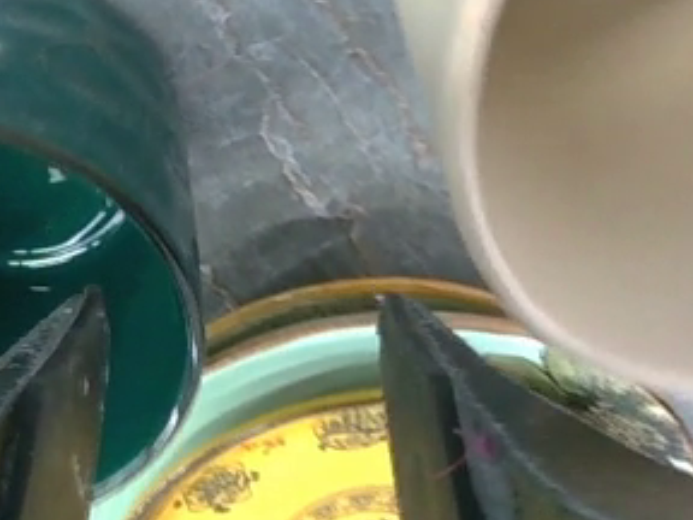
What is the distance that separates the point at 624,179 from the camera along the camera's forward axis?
0.155 metres

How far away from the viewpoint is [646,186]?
153 millimetres

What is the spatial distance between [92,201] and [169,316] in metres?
0.061

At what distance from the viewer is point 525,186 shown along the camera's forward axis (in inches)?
5.65

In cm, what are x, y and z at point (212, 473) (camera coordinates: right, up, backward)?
(-3.7, -5.8, -26.1)

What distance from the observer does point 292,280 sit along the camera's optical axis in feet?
0.864

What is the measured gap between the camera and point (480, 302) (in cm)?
24.1

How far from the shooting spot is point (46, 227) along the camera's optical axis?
23.3 centimetres

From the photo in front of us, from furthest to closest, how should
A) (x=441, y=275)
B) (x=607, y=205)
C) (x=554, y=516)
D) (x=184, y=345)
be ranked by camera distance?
1. (x=441, y=275)
2. (x=184, y=345)
3. (x=607, y=205)
4. (x=554, y=516)

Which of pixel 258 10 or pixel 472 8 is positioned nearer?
pixel 472 8

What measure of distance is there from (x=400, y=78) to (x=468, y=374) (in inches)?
5.35

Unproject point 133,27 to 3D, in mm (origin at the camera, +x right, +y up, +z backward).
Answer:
(-48, 53, -208)

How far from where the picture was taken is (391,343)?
0.137m

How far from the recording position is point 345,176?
0.810ft

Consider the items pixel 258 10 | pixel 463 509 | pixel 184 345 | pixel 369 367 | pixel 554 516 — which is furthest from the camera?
pixel 369 367

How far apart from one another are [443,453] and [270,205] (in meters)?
0.154

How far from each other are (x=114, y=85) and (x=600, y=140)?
8.7 cm

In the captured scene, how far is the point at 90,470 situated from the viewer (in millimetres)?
129

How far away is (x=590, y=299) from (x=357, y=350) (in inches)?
4.57

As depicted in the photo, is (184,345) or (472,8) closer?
(472,8)

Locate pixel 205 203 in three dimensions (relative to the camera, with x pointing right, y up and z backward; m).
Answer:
(-0.037, 0.015, -0.244)

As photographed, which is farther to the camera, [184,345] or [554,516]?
[184,345]

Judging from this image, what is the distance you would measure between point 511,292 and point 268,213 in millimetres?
146
